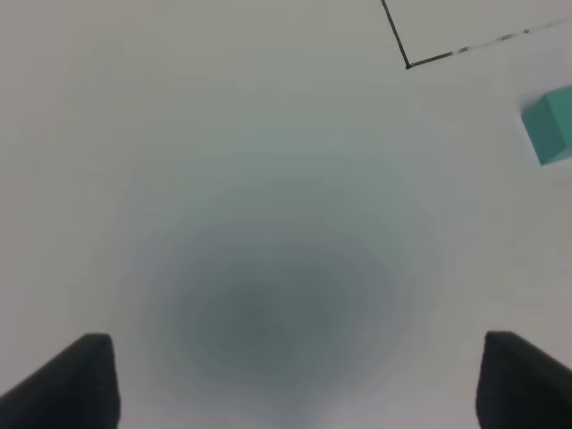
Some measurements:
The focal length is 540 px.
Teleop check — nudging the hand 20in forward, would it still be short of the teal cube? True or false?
False

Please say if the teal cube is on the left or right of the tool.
right

